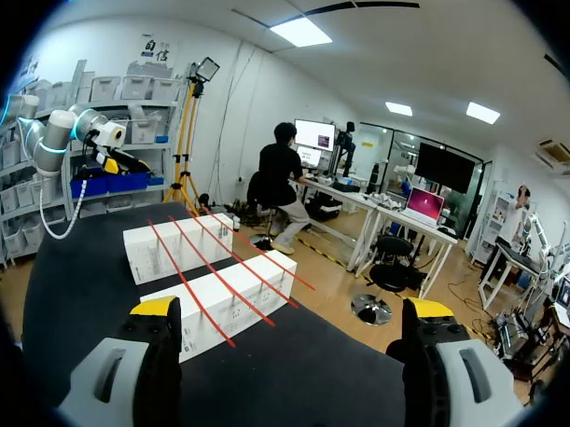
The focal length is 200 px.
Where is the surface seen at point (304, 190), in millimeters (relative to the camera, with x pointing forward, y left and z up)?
(2815, -281, 329)

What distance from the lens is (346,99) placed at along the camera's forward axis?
14.239 feet

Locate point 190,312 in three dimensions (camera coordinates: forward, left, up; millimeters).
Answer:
(210, 123, -127)

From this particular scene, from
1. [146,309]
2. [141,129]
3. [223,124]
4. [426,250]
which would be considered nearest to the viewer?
[146,309]

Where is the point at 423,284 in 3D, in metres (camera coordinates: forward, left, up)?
(1.660, -1.503, -0.780)

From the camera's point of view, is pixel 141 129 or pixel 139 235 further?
pixel 141 129

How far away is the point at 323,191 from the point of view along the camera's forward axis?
6.386 feet

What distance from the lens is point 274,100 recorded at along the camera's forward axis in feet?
9.812

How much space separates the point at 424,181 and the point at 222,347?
2965 mm

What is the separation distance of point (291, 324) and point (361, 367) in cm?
16.6

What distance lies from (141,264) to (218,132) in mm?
2583

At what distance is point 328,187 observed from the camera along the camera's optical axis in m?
1.941

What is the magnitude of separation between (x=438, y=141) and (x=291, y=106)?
4.490 m

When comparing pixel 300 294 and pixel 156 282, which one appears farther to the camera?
pixel 300 294

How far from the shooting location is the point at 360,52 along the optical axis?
1.889m

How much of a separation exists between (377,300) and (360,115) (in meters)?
5.822

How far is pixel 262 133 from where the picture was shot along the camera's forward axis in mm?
3087

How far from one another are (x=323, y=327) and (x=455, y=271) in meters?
3.276

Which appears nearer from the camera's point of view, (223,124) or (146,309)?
(146,309)

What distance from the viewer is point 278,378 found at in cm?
23.0

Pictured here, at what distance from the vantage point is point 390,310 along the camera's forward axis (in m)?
1.361

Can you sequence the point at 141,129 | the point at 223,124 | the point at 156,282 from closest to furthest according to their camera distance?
the point at 156,282 → the point at 141,129 → the point at 223,124

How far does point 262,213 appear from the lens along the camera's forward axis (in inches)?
112.03
